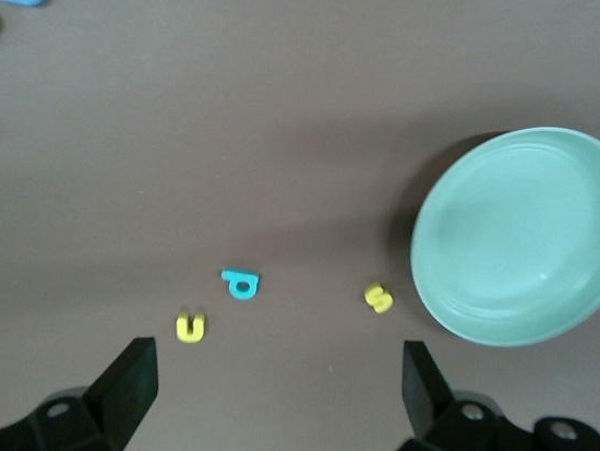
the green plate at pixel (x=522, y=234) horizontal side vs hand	Right.
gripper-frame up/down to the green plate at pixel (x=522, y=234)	Up: 0.3 cm.
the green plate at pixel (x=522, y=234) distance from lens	36.4 cm.
